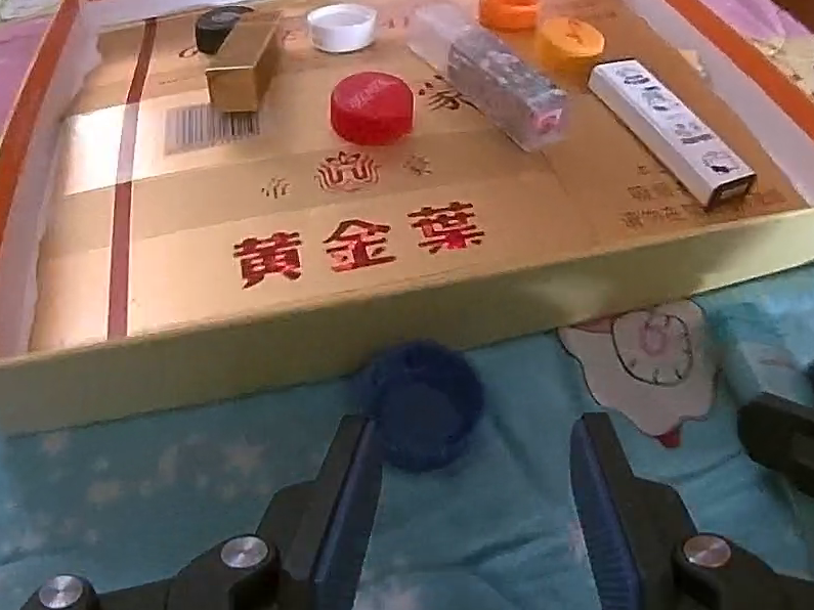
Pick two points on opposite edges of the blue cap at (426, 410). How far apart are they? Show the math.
True span ≈ 3.1 cm
Opposite edges: (394, 347), (453, 462)
Span in the image = √((453 − 394)² + (462 − 347)²) = 129 px
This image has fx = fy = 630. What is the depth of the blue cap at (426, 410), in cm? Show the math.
Distance from the camera = focal length × true span / span in the image = 630 × 3.1 / 129 = 15.1 cm
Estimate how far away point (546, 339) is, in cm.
17.2
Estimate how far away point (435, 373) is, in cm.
15.3
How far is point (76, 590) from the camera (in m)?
0.063
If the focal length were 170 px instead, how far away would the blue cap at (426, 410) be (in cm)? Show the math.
Distance from the camera = focal length × true span / span in the image = 170 × 3.1 / 129 = 4.1 cm
